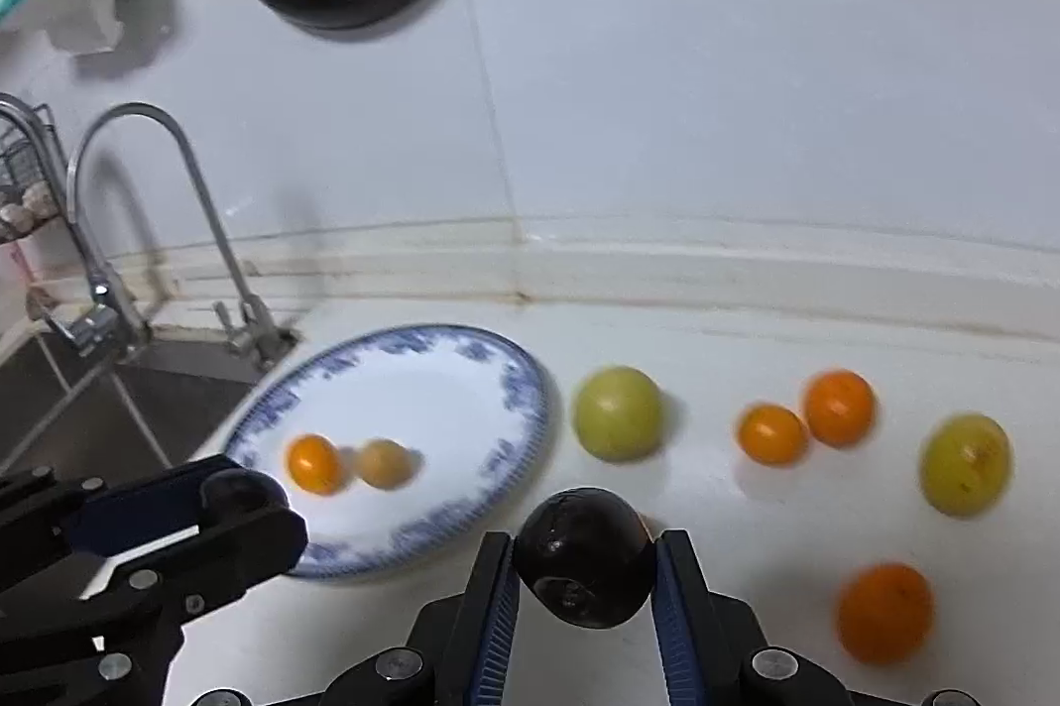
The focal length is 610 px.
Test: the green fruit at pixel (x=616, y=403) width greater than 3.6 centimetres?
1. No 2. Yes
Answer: 2
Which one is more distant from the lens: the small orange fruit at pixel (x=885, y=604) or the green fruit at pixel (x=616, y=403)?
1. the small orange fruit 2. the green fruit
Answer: 2
